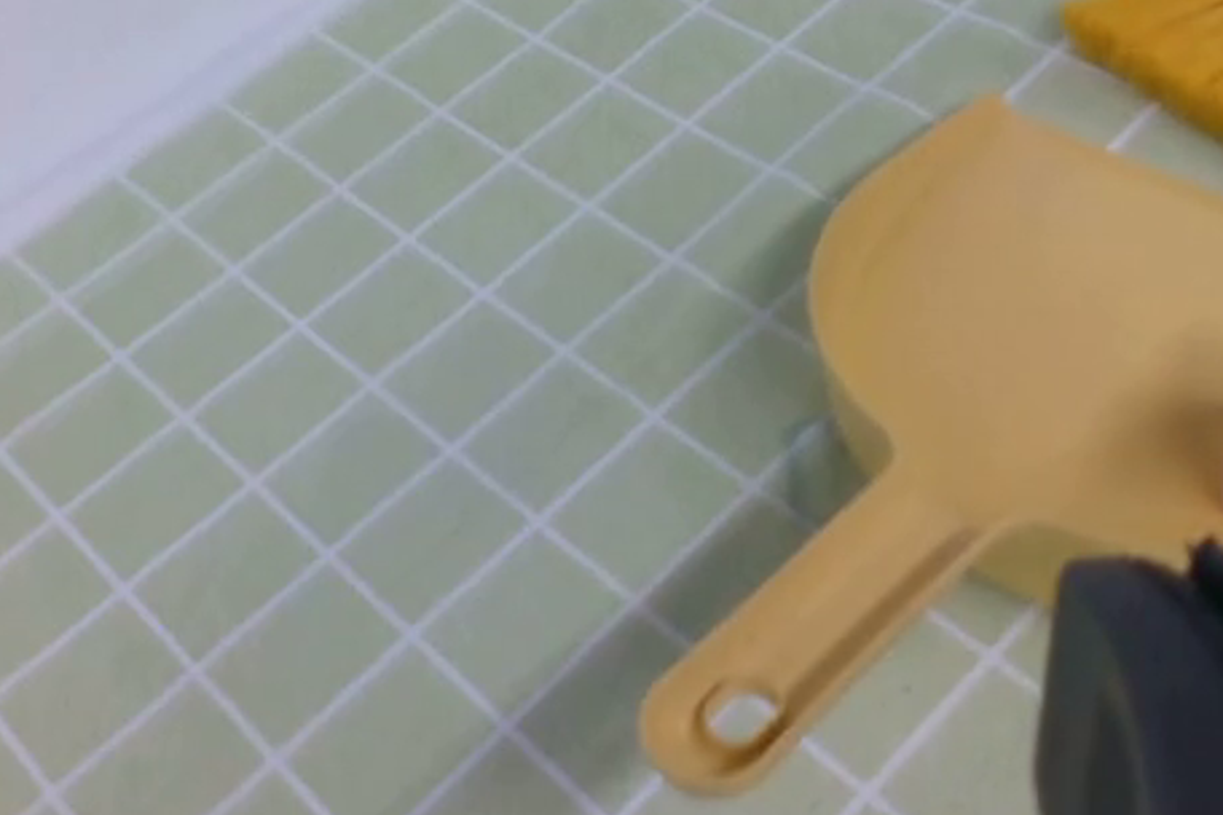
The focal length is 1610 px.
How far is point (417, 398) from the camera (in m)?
0.549
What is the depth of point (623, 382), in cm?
53.0
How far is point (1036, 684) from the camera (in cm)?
42.4
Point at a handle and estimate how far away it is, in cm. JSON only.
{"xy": [725, 714], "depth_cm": 38.5}
